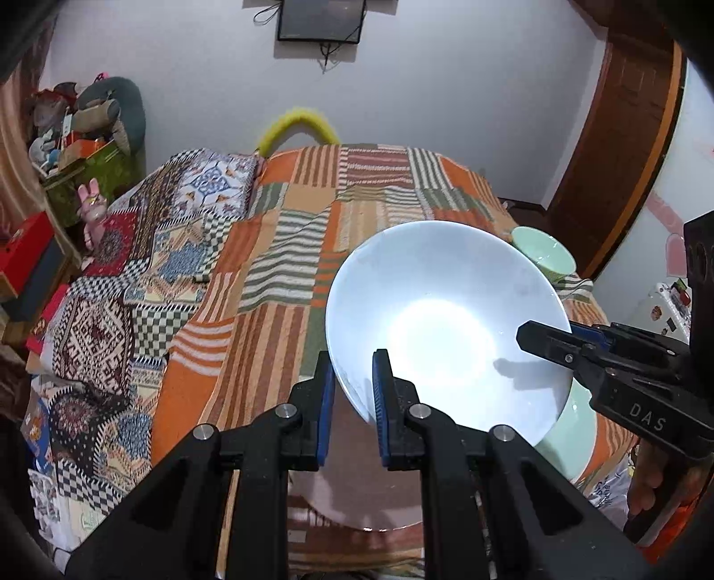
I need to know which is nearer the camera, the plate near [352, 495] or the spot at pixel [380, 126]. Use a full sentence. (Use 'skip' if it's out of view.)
Between the plate near [352, 495] and the spot at pixel [380, 126], the lens is nearest to the plate near [352, 495].
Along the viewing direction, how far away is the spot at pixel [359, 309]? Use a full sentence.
The estimated depth of the spot at pixel [359, 309] from the camera is 14.2 cm.
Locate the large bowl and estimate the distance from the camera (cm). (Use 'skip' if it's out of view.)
[446, 330], 16.8 cm
